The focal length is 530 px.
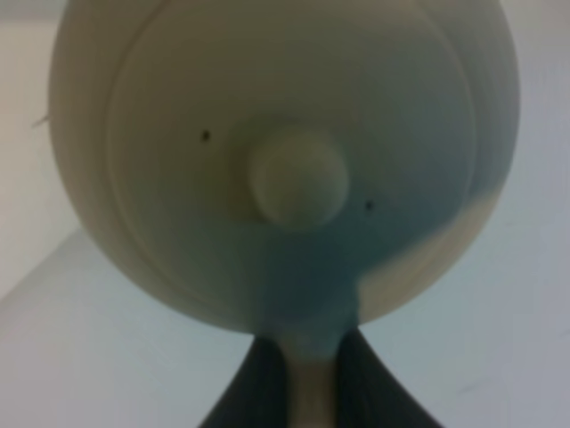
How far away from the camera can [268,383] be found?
9.2 cm

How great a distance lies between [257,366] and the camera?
0.320ft

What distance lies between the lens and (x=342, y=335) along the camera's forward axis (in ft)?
0.36

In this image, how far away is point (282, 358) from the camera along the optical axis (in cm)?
10.2

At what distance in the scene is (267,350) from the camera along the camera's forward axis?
0.10m

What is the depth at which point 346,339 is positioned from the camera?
0.355 ft

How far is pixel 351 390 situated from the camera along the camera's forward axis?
91 millimetres

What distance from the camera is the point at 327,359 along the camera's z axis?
0.10 m

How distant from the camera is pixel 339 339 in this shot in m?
0.11
